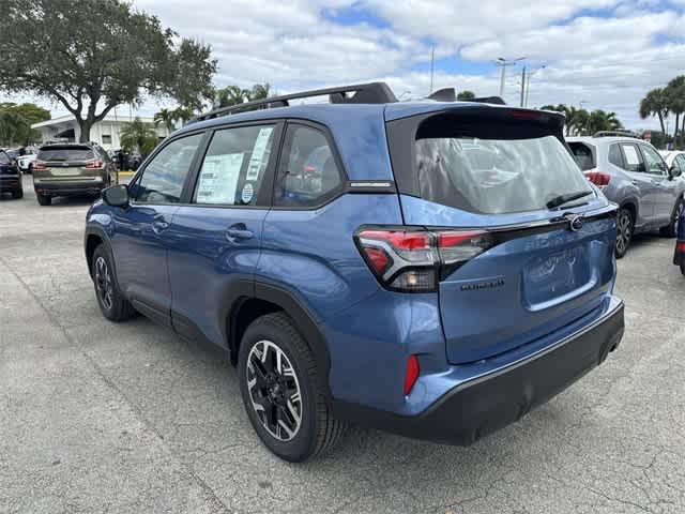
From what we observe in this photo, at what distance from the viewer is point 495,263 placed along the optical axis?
2125 millimetres

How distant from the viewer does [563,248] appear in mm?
2457

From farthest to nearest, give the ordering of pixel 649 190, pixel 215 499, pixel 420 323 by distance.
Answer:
pixel 649 190
pixel 215 499
pixel 420 323

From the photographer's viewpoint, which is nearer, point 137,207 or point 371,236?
point 371,236

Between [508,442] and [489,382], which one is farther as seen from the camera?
[508,442]

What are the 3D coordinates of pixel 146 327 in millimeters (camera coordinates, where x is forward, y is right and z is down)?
(4766, -1750, 625)

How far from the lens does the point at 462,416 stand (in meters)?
2.03

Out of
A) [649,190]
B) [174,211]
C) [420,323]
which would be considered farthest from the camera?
[649,190]

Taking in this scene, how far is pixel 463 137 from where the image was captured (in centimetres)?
235

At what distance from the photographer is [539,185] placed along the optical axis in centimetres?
255

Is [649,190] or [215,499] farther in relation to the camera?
[649,190]

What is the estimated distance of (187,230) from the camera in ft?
10.5

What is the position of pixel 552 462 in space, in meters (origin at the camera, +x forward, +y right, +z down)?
(2.70, 1.06, 1.03)

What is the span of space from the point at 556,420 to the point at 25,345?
4005 mm

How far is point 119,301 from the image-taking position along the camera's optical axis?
4.64 m

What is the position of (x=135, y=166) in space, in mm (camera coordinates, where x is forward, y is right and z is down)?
(34562, -13384, -5845)

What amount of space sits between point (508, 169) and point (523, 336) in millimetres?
760

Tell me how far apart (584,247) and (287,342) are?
1.52 m

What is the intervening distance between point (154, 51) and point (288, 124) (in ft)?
95.5

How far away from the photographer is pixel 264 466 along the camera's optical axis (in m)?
2.68

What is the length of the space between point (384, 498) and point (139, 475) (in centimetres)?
119

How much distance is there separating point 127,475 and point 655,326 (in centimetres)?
437

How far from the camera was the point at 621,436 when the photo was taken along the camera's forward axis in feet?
9.60
